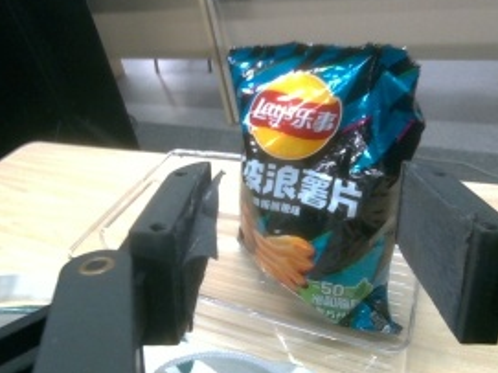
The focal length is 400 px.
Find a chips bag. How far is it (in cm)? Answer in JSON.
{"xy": [331, 114], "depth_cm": 25.1}
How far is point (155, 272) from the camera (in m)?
0.07
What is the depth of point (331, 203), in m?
0.25
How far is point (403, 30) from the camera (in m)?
1.40
